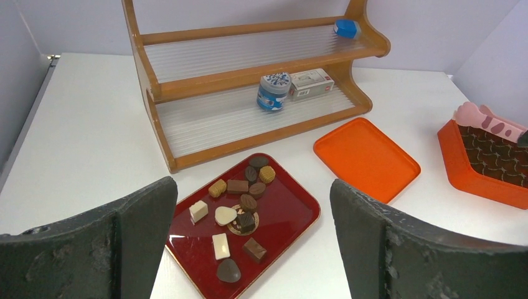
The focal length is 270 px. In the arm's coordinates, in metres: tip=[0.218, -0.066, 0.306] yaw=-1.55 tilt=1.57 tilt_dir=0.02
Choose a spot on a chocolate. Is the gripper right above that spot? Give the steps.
Chocolate: pixel (253, 249)
Going straight down, the gripper lands at: (218, 293)
Gap right in the picture ≈ 0.045 m
Gap up in the picture ≈ 0.059 m
Picture right, in the arm's axes = (cos(yaw), sin(yaw)) = (cos(-1.55), sin(-1.55)) = (0.021, -1.000)
Picture up, in the arm's axes = (-sin(yaw), cos(yaw)) = (1.000, 0.021)
Move = gap right * picture right + gap up * picture up = 0.045 * (0.021, -1.000) + 0.059 * (1.000, 0.021) = (0.060, -0.044) m
New position = tip + move = (0.218, -0.066) + (0.060, -0.044) = (0.278, -0.110) m
Distance to move = sqrt(0.060^2 + (-0.044)^2) = 0.074 m
Lined up (within 0.02 m)? 0.074 >= 0.02, so no
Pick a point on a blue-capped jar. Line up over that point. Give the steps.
Blue-capped jar: pixel (276, 83)
Going straight down, the gripper lands at: (218, 293)
Gap right in the picture ≈ 0.070 m
Gap up in the picture ≈ 0.370 m
Picture right, in the arm's axes = (cos(yaw), sin(yaw)) = (cos(-1.55), sin(-1.55)) = (0.021, -1.000)
Picture up, in the arm's axes = (-sin(yaw), cos(yaw)) = (1.000, 0.021)
Move = gap right * picture right + gap up * picture up = 0.070 * (0.021, -1.000) + 0.370 * (1.000, 0.021) = (0.371, -0.062) m
New position = tip + move = (0.218, -0.066) + (0.371, -0.062) = (0.589, -0.128) m
Distance to move = sqrt(0.371^2 + (-0.062)^2) = 0.376 m
Lined up to begin with (within 0.02 m)? 0.376 >= 0.02, so no
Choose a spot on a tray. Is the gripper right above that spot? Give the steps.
Tray: pixel (288, 211)
Going straight down, the gripper lands at: (218, 293)
Gap right in the picture ≈ 0.107 m
Gap up in the picture ≈ 0.134 m
Picture right, in the arm's axes = (cos(yaw), sin(yaw)) = (cos(-1.55), sin(-1.55)) = (0.021, -1.000)
Picture up, in the arm's axes = (-sin(yaw), cos(yaw)) = (1.000, 0.021)
Move = gap right * picture right + gap up * picture up = 0.107 * (0.021, -1.000) + 0.134 * (1.000, 0.021) = (0.136, -0.104) m
New position = tip + move = (0.218, -0.066) + (0.136, -0.104) = (0.354, -0.170) m
Distance to move = sqrt(0.136^2 + (-0.104)^2) = 0.171 m
Lined up (within 0.02 m)? 0.171 >= 0.02, so no
